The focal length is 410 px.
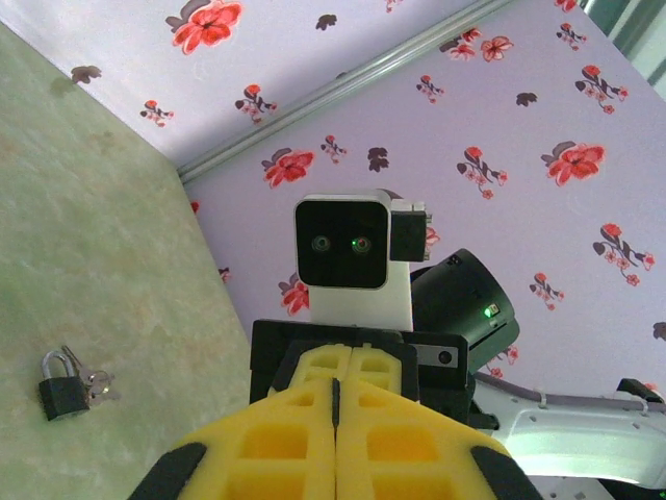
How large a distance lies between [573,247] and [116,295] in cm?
75.6

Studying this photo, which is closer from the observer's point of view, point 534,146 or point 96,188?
point 96,188

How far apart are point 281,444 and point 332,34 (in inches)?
32.82

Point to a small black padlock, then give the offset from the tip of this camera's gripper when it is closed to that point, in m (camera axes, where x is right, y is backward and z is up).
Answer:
(60, 388), offset (-0.198, -0.197, -0.070)

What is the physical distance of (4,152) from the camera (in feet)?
1.258

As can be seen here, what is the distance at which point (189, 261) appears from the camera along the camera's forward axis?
681 millimetres

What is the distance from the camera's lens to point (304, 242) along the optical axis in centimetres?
18.2

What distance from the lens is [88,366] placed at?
0.346 meters

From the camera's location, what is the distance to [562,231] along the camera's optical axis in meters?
0.768

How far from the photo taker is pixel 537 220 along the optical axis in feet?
2.559

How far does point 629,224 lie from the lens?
0.752m

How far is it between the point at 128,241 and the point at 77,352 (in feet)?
0.688

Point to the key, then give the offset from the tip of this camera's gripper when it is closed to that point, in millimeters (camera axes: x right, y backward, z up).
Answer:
(335,401), offset (-1, 17, 1)

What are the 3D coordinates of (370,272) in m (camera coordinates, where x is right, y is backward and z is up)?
(0.017, -0.183, -0.010)

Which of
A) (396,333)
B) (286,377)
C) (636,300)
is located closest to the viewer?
(286,377)

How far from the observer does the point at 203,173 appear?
0.907 m

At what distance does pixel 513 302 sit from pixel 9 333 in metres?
0.729

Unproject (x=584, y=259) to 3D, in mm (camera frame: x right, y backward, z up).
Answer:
(464, -750, -19)
